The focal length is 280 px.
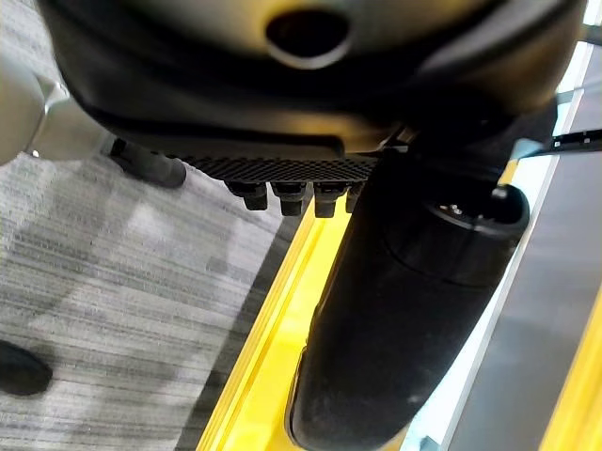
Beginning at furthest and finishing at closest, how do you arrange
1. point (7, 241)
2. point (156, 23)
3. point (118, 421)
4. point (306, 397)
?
point (118, 421) → point (7, 241) → point (306, 397) → point (156, 23)

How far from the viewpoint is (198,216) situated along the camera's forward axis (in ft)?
1.79

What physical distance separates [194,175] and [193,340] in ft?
1.06

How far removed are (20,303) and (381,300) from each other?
2.014 ft

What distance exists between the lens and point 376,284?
0.06m

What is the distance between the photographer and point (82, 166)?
457 mm

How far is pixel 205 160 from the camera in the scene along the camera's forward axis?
0.07 meters

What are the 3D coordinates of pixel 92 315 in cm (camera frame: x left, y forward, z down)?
(37.9, 48.6, 13.3)

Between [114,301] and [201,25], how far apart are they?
585mm

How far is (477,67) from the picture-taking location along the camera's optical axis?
0.04 m

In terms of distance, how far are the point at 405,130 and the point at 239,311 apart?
602 mm

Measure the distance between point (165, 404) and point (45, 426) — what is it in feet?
0.61

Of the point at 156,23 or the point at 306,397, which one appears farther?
the point at 306,397

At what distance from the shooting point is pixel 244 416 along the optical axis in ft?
1.38

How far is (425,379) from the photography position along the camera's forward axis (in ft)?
0.24

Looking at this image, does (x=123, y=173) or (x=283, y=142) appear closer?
(x=283, y=142)

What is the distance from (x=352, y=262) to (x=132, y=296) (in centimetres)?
56.4

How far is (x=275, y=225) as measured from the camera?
2.032 ft

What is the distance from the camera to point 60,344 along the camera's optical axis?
1.540ft

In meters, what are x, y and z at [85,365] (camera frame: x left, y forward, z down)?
(0.394, 0.488, 0.221)

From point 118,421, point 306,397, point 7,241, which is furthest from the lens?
point 118,421

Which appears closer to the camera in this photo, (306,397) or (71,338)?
(306,397)

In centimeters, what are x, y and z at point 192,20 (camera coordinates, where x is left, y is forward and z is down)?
(1.6, 3.8, -2.9)
